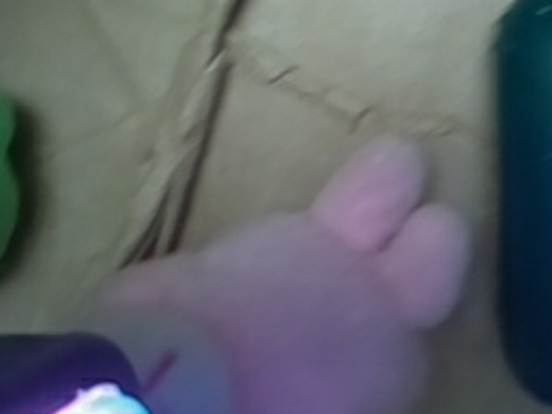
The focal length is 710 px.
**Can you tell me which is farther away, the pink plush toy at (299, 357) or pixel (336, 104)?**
pixel (336, 104)

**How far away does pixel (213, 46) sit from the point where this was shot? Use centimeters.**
Pixel (213, 46) sits about 12.9 cm away.

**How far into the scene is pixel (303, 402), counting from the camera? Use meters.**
0.105 m, roughly.

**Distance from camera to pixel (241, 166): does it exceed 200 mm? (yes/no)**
No

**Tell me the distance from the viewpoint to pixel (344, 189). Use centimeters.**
It's roughly 12.1 cm from the lens.

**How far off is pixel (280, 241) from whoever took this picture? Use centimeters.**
11.6 cm, roughly.

